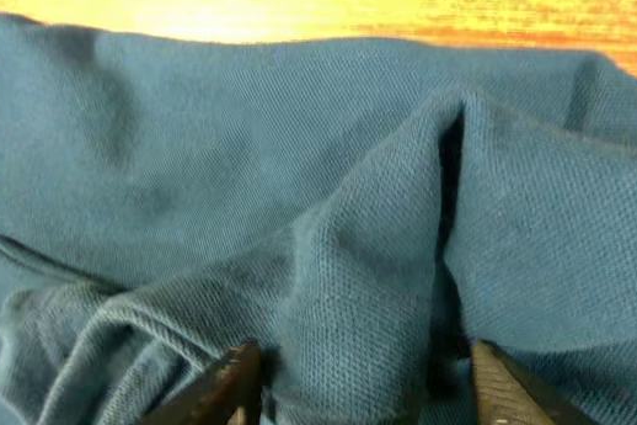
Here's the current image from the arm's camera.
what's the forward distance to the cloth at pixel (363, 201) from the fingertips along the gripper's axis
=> 1.3 cm.
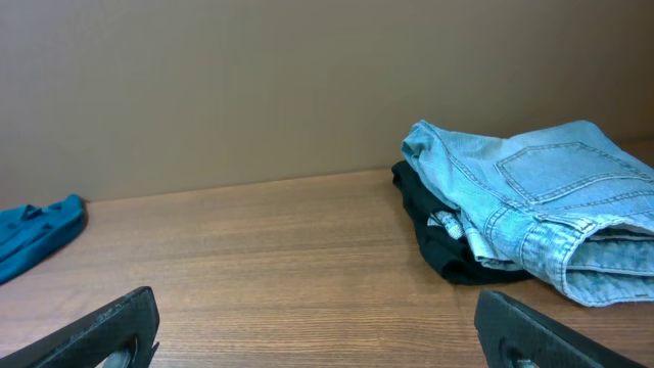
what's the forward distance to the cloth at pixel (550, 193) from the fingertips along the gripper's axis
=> 26.2 cm.
